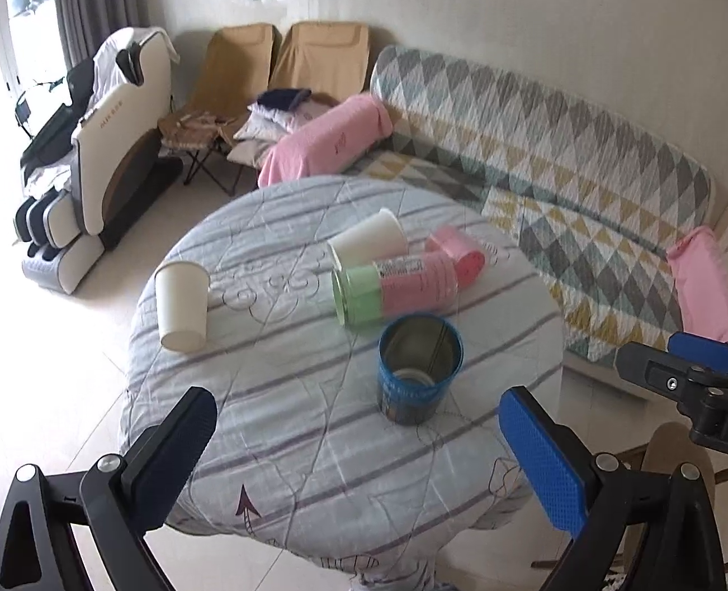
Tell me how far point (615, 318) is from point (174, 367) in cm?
110.5

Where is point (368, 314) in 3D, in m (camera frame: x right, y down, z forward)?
(0.005, 0.020, 0.366)

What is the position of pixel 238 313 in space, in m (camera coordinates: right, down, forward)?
(-0.152, 0.022, 0.398)

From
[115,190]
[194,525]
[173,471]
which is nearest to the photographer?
[173,471]

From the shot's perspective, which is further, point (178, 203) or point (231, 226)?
point (178, 203)

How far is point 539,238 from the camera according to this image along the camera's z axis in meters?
1.035

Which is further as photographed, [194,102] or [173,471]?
[194,102]

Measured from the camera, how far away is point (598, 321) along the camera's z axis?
86.0 cm

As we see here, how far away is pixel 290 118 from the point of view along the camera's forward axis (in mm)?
1318

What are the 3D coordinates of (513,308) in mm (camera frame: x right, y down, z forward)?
(193, 17, 418)

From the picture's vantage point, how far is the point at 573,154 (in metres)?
1.066

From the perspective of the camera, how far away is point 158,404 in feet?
1.025

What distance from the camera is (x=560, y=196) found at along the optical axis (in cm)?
116.6

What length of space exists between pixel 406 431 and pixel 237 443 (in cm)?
16.5

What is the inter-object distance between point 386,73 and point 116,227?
4.968 feet

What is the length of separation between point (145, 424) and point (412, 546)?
29.7cm

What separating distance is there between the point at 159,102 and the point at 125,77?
29.0 cm

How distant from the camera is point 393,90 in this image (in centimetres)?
123.2

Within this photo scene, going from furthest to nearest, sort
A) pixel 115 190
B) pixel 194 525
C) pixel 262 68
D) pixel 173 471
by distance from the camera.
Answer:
pixel 262 68, pixel 115 190, pixel 194 525, pixel 173 471

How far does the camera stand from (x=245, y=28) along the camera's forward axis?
1.423 metres

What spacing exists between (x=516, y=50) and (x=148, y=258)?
1.915 metres

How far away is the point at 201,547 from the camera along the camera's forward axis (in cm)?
71.8

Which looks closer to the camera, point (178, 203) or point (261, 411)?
point (261, 411)
